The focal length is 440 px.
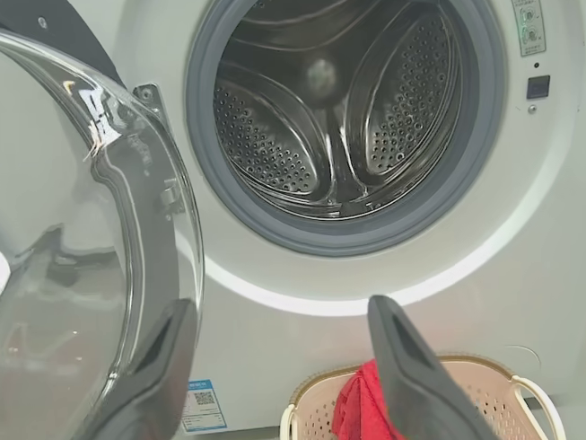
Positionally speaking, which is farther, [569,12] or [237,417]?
[237,417]

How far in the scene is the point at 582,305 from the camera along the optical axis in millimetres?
591

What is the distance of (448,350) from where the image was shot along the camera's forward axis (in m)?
0.626

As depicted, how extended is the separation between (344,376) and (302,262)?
180 mm

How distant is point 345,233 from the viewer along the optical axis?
1.828ft

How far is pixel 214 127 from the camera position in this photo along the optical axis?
498 mm

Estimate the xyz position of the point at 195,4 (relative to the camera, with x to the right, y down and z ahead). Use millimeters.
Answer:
(-95, -207, 439)

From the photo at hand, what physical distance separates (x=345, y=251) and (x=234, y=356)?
8.17 inches

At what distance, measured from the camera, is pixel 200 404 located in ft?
1.985

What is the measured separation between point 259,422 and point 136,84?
19.29 inches

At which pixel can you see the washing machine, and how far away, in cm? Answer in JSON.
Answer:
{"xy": [507, 277], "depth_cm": 57.1}

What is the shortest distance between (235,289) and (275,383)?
0.159 metres

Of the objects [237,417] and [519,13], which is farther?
[237,417]

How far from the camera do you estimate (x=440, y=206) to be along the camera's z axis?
54.3 centimetres

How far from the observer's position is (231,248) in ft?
1.794

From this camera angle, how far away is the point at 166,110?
48.0 centimetres

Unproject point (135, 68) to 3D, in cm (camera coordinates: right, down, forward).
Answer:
(-16.1, -15.4, 45.7)
